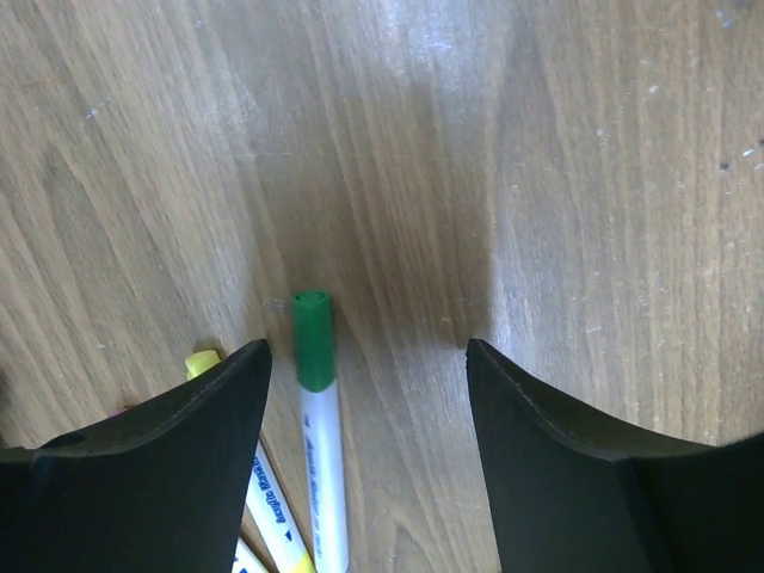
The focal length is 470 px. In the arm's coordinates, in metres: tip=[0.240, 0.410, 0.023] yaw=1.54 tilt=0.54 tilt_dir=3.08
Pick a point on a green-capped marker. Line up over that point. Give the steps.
Green-capped marker: pixel (312, 307)
Where the gripper would land: (366, 342)
Gap right in the picture ~ -0.016 m
Gap up in the picture ~ 0.017 m
Picture right, in the arm's axes = (cos(yaw), sin(yaw)) = (cos(1.54), sin(1.54)) = (0.031, 1.000)
Picture up, in the arm's axes = (-sin(yaw), cos(yaw)) = (-1.000, 0.031)
Move = gap right * picture right + gap up * picture up = -0.016 * (0.031, 1.000) + 0.017 * (-1.000, 0.031) = (-0.017, -0.015) m
Goal = tip + move = (0.240, 0.410) + (-0.017, -0.015) = (0.223, 0.395) m
Length of the move = sqrt((-0.017)**2 + (-0.015)**2) = 0.023 m
Lined up before the move (within 0.02 m)? 0.023 >= 0.02, so no
